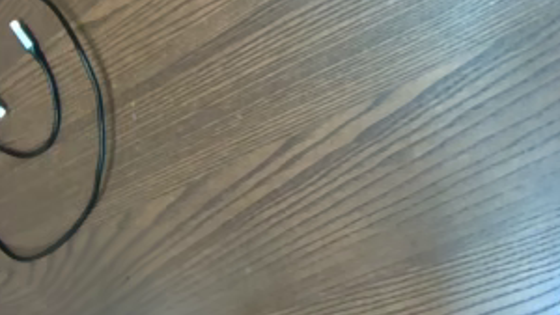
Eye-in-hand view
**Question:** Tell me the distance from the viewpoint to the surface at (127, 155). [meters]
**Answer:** 0.514 meters

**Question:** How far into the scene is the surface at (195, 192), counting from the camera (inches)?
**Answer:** 19.5 inches

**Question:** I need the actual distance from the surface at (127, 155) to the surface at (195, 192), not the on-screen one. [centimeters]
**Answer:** 6.9 centimeters

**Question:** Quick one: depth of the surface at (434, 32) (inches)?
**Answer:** 14.8 inches

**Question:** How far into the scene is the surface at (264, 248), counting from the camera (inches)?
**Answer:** 19.0 inches

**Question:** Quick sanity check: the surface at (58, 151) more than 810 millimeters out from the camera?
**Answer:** Nope

